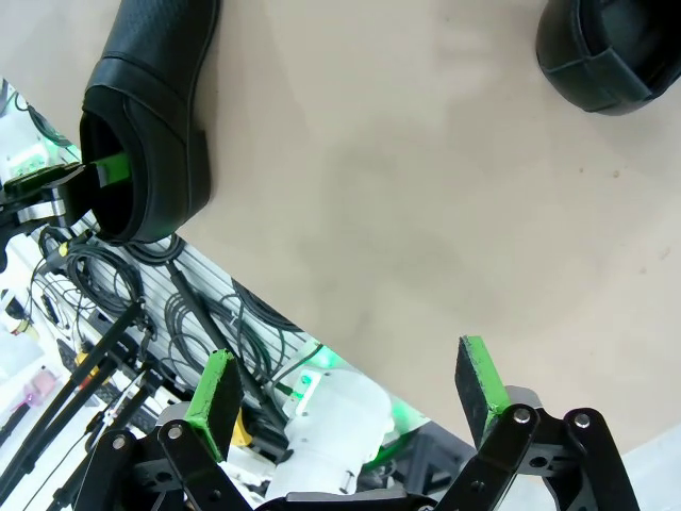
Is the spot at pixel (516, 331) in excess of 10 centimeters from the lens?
Yes.

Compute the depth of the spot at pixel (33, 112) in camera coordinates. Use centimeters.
51.4 centimeters.

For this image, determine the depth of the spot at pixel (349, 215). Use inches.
11.4 inches.

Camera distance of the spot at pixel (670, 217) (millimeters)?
198 millimeters.

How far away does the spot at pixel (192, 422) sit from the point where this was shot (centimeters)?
9.5 centimeters.

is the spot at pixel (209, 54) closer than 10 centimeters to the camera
No.

